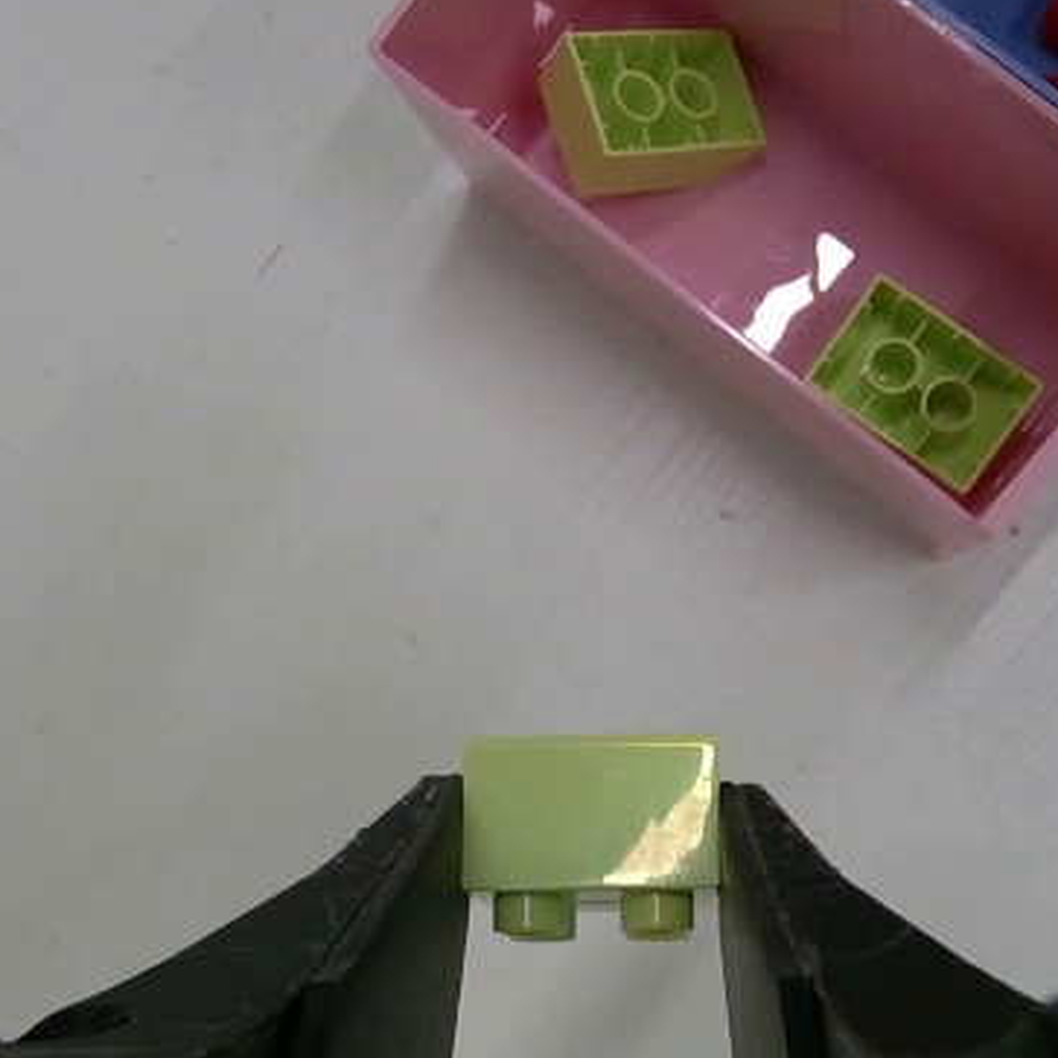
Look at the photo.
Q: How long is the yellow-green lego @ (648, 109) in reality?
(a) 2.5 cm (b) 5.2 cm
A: b
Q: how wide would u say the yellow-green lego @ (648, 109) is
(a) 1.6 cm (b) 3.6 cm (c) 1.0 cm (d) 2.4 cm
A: b
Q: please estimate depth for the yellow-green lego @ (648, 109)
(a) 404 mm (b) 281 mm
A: b
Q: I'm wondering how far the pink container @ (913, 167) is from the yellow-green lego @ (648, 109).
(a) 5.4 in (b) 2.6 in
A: b
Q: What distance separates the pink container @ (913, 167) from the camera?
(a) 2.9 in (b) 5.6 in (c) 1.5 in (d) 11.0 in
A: d
